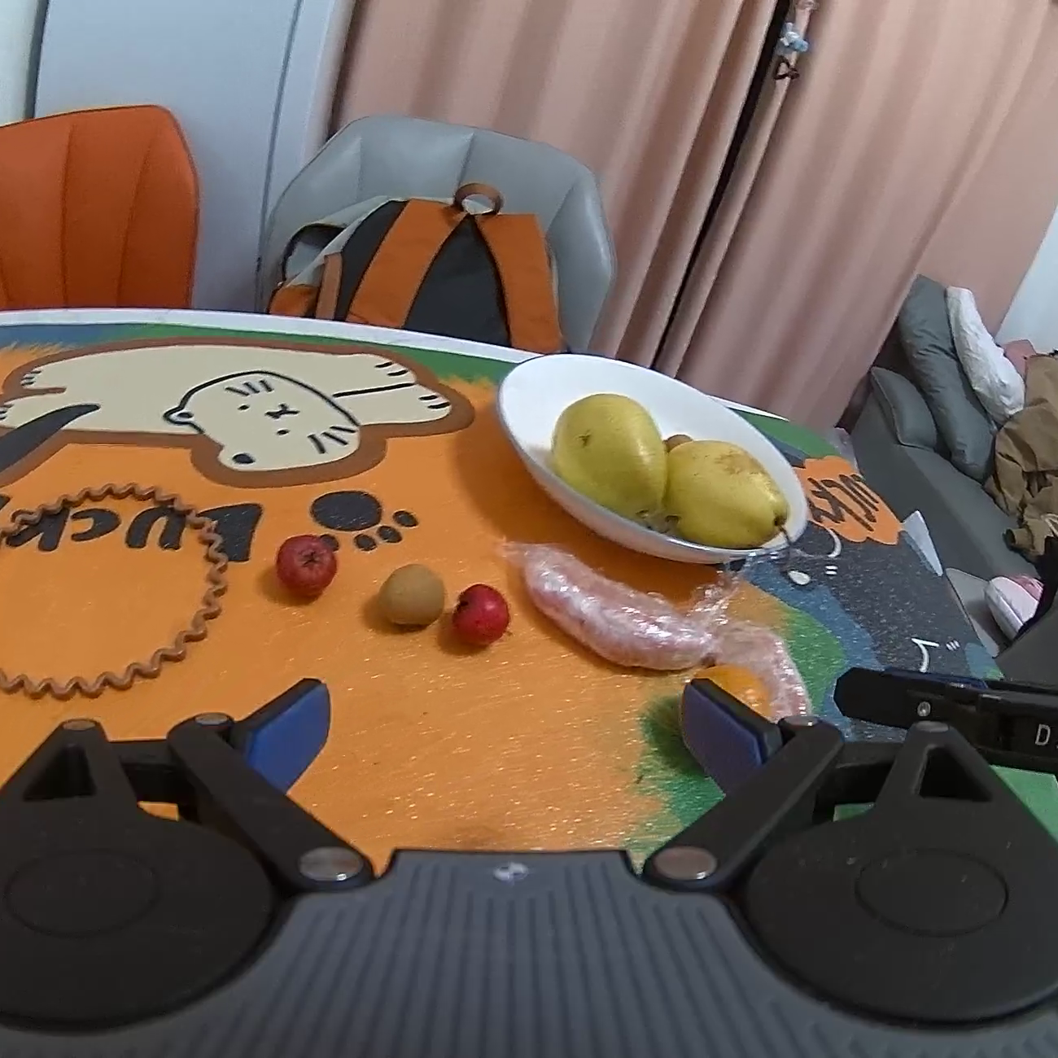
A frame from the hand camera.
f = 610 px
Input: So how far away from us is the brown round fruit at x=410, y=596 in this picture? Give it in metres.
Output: 0.247
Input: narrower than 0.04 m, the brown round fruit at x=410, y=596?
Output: yes
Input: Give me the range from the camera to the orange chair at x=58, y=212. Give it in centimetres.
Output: 65.0
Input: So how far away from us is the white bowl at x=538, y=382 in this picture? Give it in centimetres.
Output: 38.8
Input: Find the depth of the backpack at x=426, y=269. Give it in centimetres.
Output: 66.6
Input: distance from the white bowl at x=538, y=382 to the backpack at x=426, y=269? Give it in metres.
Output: 0.373
